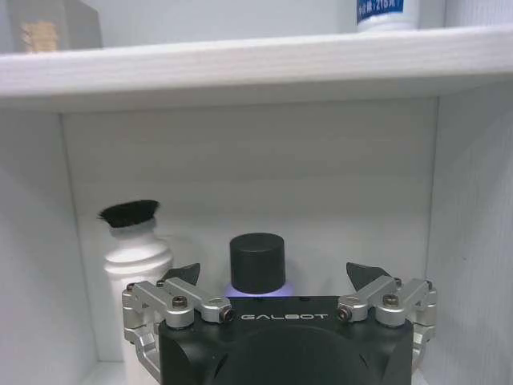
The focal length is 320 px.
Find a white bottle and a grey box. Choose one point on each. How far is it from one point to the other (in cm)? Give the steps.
White bottle: at (377, 15), depth ≈ 17.3 cm
Grey box: at (43, 26), depth ≈ 16.8 cm
Offset in the image plane ≈ 18.2 cm
Depth offset = 17.3 − 16.8 = 0.5 cm
Total distance = √(offset in the image plane² + depth offset²) = √(18.2² + 0.5²) = 18.2 cm
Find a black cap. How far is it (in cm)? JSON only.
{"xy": [257, 253], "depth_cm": 17.3}
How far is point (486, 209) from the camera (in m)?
0.17
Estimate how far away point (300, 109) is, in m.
0.22
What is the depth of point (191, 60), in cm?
12.5
